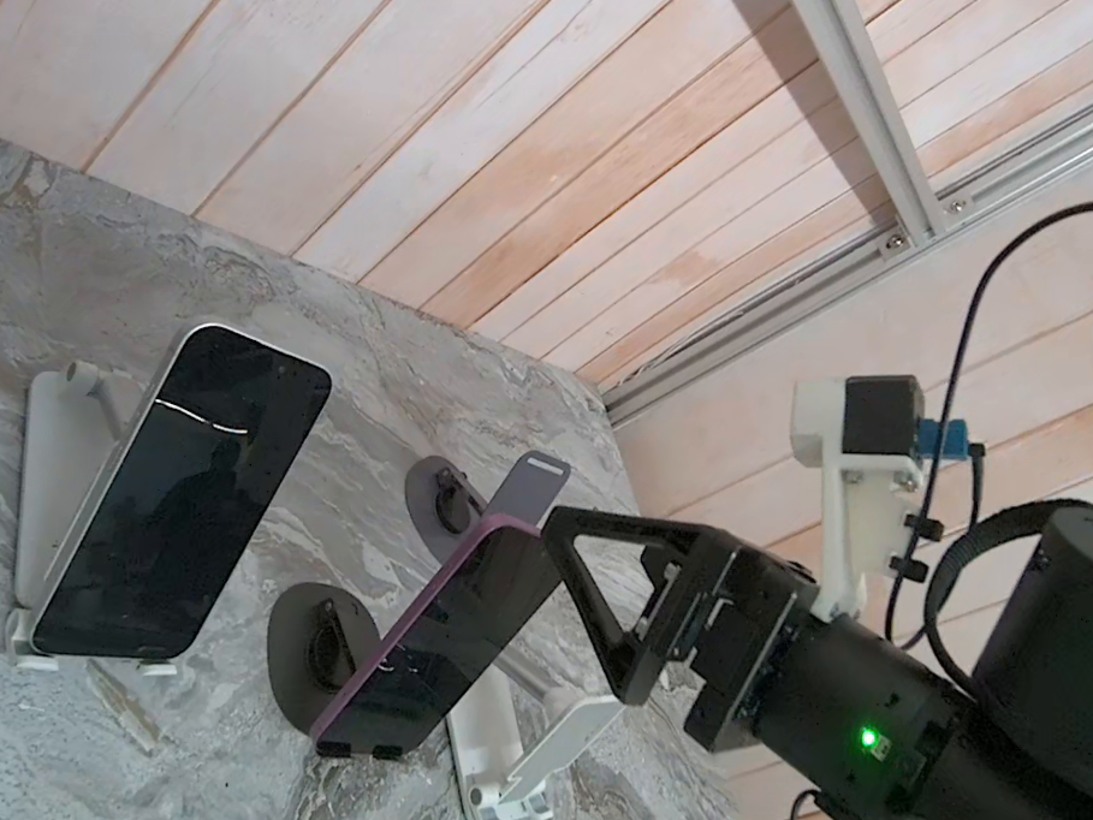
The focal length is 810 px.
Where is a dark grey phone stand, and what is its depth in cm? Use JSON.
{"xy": [318, 623], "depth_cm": 45.6}
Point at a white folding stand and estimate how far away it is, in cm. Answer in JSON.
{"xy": [85, 403], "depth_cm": 38.6}
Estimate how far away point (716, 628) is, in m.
0.287
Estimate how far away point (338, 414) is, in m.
0.551
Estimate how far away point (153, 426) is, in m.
0.310
